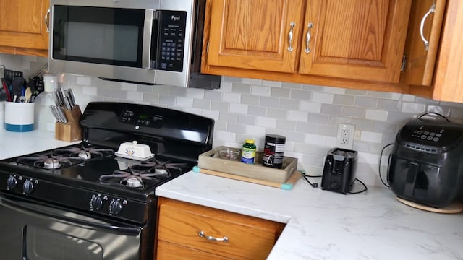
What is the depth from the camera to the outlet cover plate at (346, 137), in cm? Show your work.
Edges: (346, 123), (343, 148)
Actual size across the view: about 11.6 cm
Size in pixels = sqrt((346 - 343)^2 + (148 - 123)^2) = 25 px
Focal length: about 390 px
Depth = focal length * actual size / size in pixels = 390 * 11.6 / 25 = 181.0 cm
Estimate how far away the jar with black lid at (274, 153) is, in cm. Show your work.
Edges: (275, 134), (271, 167)
Actual size across the view: about 15.1 cm
Size in pixels = sqrt((275 - 271)^2 + (167 - 134)^2) = 33 px
Depth = focal length * actual size / size in pixels = 390 * 15.1 / 33 = 178.5 cm
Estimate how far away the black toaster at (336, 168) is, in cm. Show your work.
Edges: (343, 148), (335, 192)
Actual size across the view: about 19.2 cm
Size in pixels = sqrt((343 - 335)^2 + (192 - 148)^2) = 45 px
Depth = focal length * actual size / size in pixels = 390 * 19.2 / 45 = 166.4 cm
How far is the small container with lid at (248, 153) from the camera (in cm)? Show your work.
Edges: (250, 138), (246, 163)
Actual size across the view: about 11.5 cm
Size in pixels = sqrt((250 - 246)^2 + (163 - 138)^2) = 25 px
Depth = focal length * actual size / size in pixels = 390 * 11.5 / 25 = 179.4 cm
